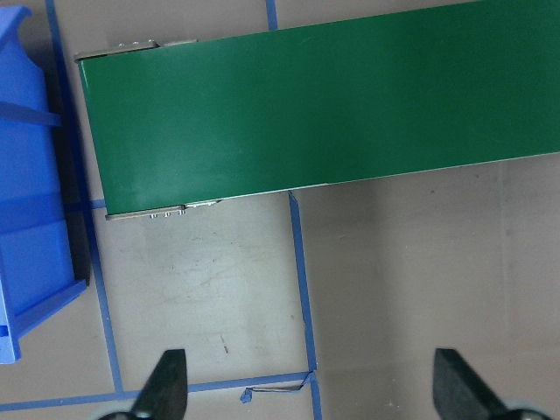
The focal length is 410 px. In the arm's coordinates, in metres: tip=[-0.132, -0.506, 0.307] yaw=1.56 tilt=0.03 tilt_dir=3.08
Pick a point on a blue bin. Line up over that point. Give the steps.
Blue bin: pixel (38, 283)
Spot straight below the gripper: (294, 239)
Offset right in the image ≈ -0.259 m
Offset up in the image ≈ -0.028 m
Image right, in the arm's axes = (cos(yaw), sin(yaw)) = (cos(1.56), sin(1.56)) = (0.011, 1.000)
Image up, in the arm's axes = (-sin(yaw), cos(yaw)) = (-1.000, 0.011)
Move = offset right × image right + offset up × image up = -0.259 × (0.011, 1.000) + (-0.028) × (-1.000, 0.011) = (0.025, -0.259) m
Target = tip + move = (-0.132, -0.506) + (0.025, -0.259) = (-0.107, -0.765) m
Distance to move = √(0.025² + (-0.259)²) = 0.260 m
Lined up to begin with (within 0.02 m)? 0.260 ≥ 0.02, so no
